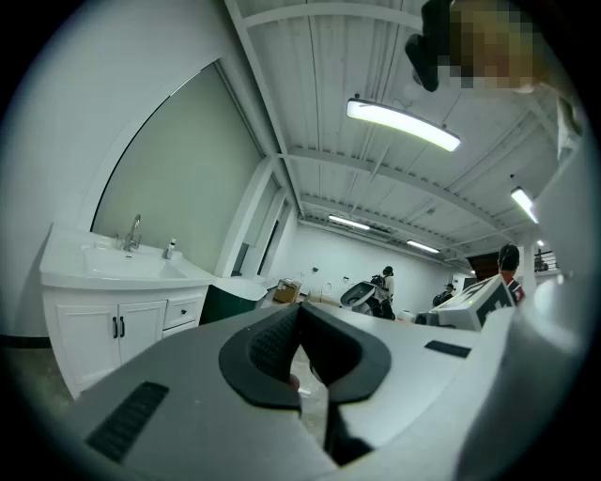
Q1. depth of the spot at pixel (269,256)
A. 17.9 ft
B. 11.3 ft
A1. B

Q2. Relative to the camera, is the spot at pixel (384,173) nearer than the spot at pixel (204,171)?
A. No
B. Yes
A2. A

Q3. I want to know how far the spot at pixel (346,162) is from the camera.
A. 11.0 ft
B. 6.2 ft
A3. B

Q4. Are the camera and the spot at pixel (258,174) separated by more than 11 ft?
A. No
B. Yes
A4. A

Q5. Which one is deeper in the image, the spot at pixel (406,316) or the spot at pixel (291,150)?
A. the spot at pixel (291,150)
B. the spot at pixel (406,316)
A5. B

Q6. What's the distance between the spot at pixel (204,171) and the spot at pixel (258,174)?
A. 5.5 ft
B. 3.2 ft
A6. B

